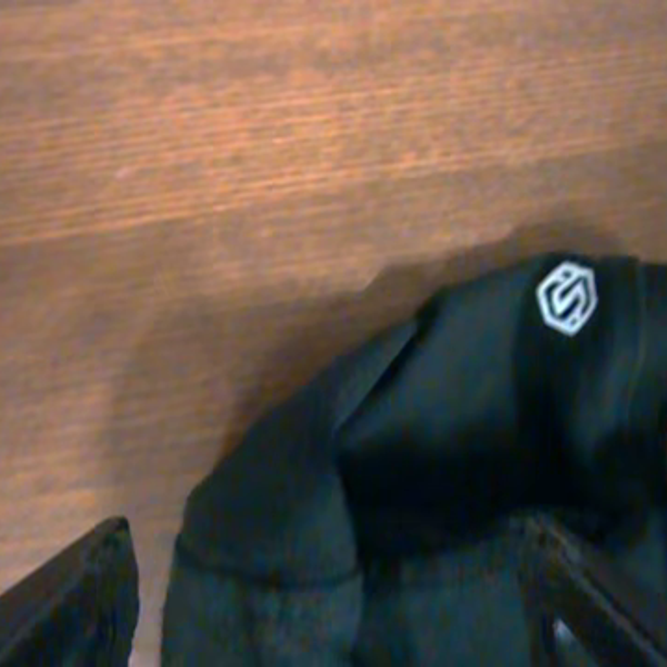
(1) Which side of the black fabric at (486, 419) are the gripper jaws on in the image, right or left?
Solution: left
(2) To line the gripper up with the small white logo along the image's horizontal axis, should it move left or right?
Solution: right
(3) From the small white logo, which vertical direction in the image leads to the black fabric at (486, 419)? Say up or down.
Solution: down
